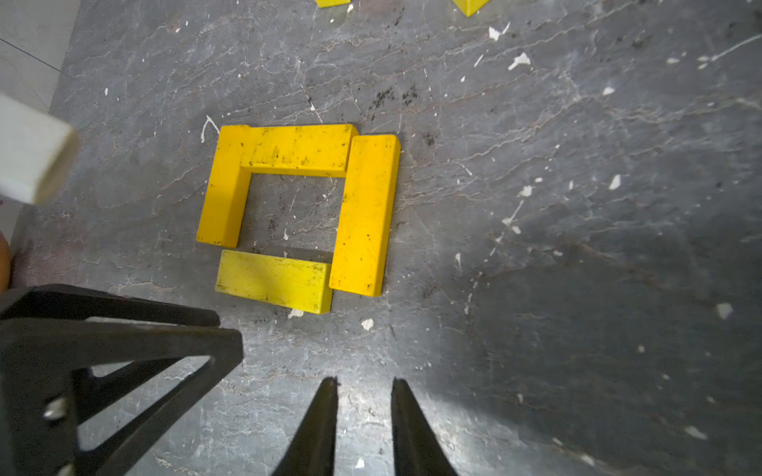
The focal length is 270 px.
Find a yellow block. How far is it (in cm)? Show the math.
Position in the image: (374, 154)
Endpoints: (354, 292), (377, 135)
Span in pixels = sqrt((377 - 354)^2 + (292 - 135)^2) = 159 px
Real span: about 8.8 cm
Distance = focal length * real span / span in pixels = 270 * 8.8 / 159 = 14.9 cm
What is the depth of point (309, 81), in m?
0.21
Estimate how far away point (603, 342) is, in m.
0.12
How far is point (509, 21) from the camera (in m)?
0.16
